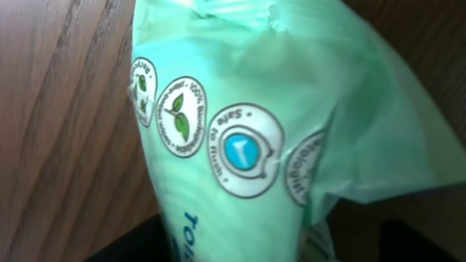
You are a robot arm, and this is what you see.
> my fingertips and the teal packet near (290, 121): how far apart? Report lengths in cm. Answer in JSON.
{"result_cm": 6.0}
